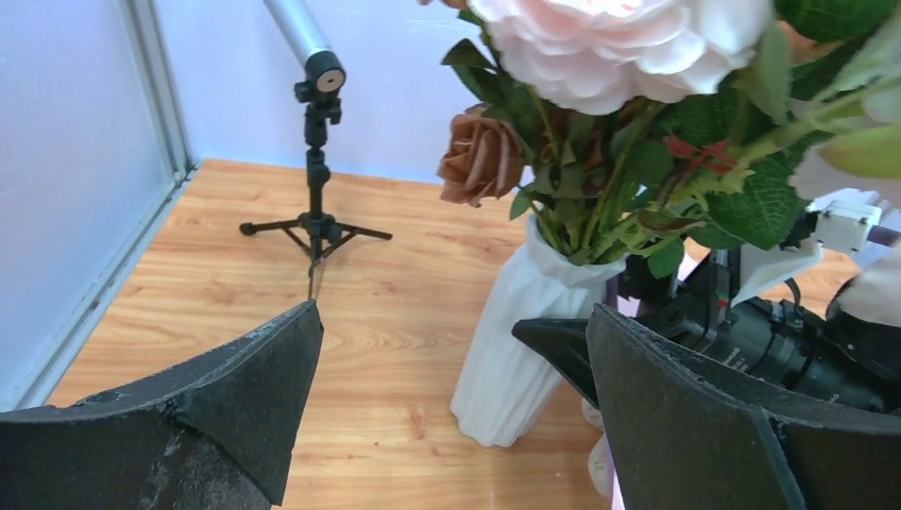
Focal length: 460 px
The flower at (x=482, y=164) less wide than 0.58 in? no
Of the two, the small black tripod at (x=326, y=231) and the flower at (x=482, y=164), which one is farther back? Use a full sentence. Out of the small black tripod at (x=326, y=231) and the flower at (x=482, y=164), the one further from the camera is the small black tripod.
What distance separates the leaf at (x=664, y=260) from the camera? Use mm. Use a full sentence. Along the camera's viewing axis, the leaf at (x=664, y=260) is 282 mm out.
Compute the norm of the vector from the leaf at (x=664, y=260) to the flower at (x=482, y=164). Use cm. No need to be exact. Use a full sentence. The Euclidean distance from the leaf at (x=664, y=260) to the flower at (x=482, y=164) measures 14 cm.
